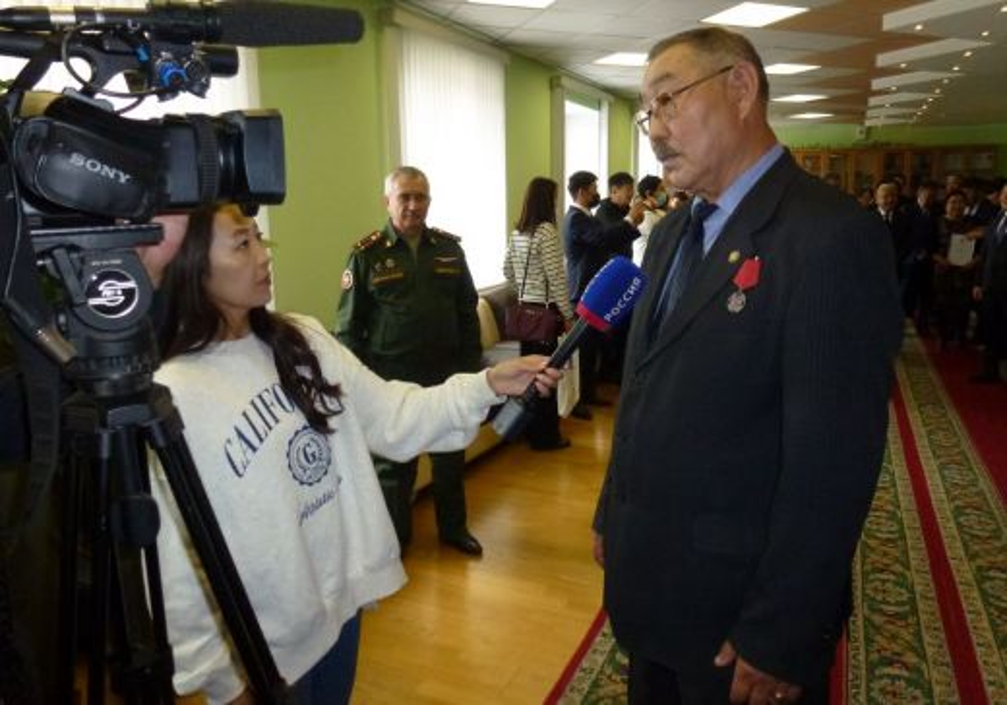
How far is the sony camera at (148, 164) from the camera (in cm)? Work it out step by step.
Endpoints: (13, 148), (285, 172)
True span ≈ 23.4 cm
Span in pixels = √((285 - 13)² + (172 - 148)²) = 273 px
Focal length ≈ 730 px
Depth = focal length · true span / span in pixels = 730 · 23.4 / 273 = 62.6 cm
